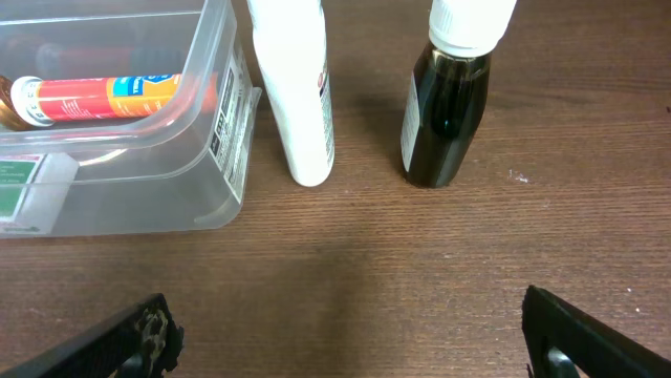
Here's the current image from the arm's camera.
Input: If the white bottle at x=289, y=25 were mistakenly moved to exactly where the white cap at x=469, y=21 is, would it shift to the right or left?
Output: Right.
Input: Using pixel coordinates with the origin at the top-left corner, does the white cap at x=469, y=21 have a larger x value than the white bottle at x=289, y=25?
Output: Yes.
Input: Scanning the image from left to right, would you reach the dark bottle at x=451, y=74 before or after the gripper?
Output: After.
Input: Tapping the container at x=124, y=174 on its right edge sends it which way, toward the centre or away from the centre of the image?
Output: Away from the centre.
